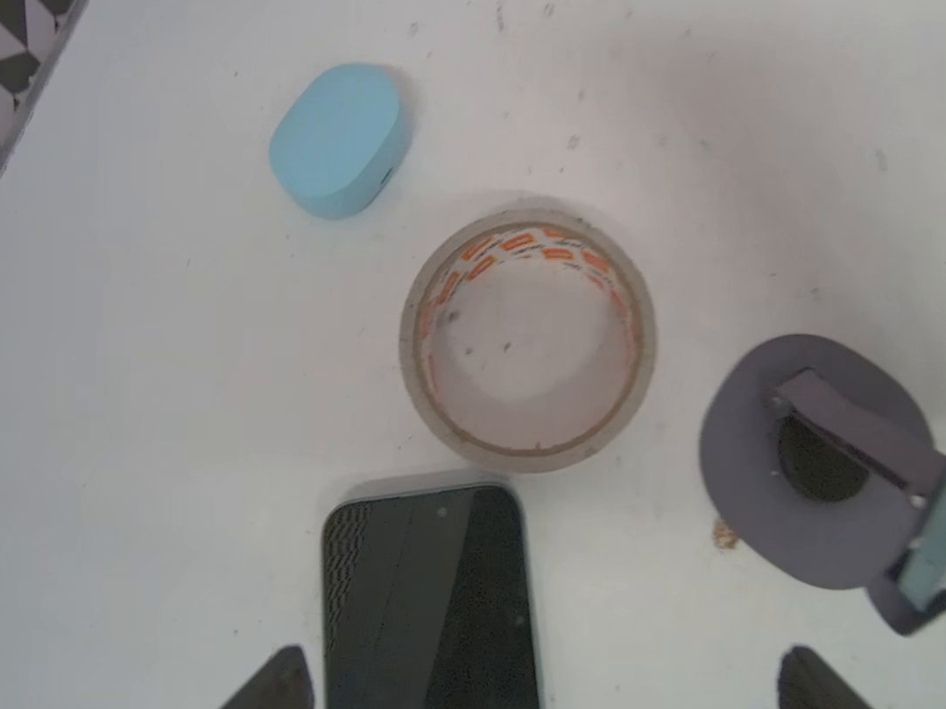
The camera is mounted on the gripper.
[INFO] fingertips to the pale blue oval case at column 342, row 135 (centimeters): 20.2
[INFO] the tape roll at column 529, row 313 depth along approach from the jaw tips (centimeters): 15.4
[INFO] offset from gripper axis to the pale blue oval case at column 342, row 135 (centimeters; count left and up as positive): [7.2, 5.2]
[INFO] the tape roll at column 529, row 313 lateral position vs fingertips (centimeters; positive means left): -0.3
